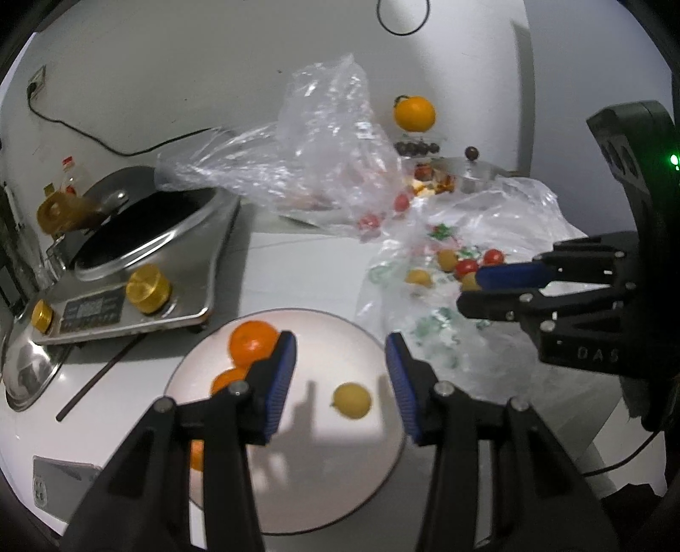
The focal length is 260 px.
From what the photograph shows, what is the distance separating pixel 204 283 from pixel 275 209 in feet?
0.685

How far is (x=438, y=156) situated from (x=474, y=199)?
32.8 centimetres

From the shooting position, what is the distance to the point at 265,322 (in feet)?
0.648

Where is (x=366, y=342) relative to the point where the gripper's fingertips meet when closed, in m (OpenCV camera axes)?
(0.022, 0.016, 0.059)

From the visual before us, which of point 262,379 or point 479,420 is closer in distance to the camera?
point 479,420

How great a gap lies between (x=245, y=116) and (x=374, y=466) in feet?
2.143

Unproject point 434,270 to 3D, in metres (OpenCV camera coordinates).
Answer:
(0.114, -0.004, 0.292)

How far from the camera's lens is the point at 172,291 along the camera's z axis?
192mm

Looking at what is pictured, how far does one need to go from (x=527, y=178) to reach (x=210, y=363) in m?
0.447

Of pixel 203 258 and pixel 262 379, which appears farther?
pixel 203 258

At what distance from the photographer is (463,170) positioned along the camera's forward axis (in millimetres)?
403

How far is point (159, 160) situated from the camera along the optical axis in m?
0.302

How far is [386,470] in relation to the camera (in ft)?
0.365

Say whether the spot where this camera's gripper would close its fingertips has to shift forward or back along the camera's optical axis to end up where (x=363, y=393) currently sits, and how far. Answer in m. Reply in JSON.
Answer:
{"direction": "forward", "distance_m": 0.032}

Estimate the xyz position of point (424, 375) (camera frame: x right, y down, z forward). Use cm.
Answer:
(3.1, 3.6, 8.4)

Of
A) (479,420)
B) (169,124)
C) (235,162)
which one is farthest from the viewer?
(169,124)

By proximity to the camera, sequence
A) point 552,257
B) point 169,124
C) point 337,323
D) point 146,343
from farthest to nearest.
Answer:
point 169,124 → point 146,343 → point 337,323 → point 552,257

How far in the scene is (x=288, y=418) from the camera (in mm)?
166

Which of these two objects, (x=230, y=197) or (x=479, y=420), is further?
(x=230, y=197)

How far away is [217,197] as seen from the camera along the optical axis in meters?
0.325

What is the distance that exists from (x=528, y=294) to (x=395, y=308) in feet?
0.483

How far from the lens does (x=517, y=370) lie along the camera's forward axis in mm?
173

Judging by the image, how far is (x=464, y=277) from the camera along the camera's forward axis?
253 millimetres

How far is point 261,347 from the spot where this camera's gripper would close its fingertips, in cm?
7.6

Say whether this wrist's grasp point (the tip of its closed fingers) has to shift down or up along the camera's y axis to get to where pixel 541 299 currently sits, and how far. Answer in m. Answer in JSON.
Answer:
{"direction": "up", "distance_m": 0.023}

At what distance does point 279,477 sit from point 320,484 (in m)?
0.028

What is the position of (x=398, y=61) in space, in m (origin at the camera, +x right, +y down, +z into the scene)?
(0.157, -0.556, 0.499)
